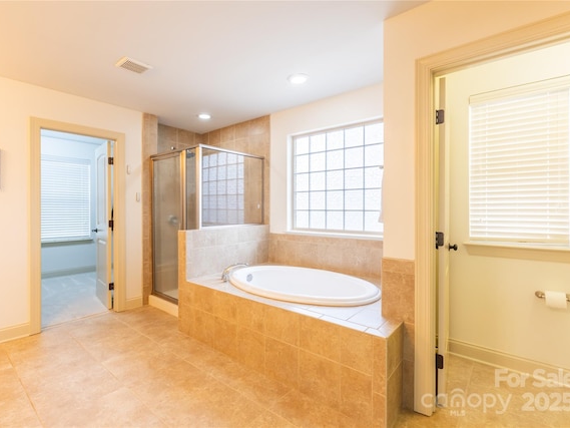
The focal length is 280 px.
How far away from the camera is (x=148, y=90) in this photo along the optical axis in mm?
2678

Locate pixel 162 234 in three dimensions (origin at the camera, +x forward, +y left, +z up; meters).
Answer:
(3.33, 1.47, -0.24)

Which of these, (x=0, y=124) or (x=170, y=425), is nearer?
(x=170, y=425)

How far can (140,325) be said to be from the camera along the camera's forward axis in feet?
9.05

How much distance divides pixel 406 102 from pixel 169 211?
2.62m

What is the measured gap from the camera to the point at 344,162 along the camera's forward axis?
9.79 ft

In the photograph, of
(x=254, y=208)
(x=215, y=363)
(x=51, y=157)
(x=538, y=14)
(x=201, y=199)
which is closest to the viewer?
(x=538, y=14)

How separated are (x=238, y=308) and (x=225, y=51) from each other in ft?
6.23

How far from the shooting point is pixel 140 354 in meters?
2.21

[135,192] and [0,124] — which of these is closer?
[0,124]

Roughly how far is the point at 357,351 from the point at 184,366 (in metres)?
1.30

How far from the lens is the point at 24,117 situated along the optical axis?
248 centimetres

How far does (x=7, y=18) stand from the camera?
5.38 ft

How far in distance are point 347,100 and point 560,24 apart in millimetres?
1683

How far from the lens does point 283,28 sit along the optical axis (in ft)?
5.87

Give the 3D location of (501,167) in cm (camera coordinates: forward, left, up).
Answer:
(211, -159, 34)

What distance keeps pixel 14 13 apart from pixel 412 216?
260 centimetres

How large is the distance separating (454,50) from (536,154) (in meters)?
1.07

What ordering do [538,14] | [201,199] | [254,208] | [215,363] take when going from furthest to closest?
1. [254,208]
2. [201,199]
3. [215,363]
4. [538,14]

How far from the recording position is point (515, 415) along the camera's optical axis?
163 cm

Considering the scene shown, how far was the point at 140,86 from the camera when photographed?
2.59 meters

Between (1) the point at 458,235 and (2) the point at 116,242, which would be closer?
(1) the point at 458,235

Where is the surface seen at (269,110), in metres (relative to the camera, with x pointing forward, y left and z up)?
(3.30, 0.18, 1.21)
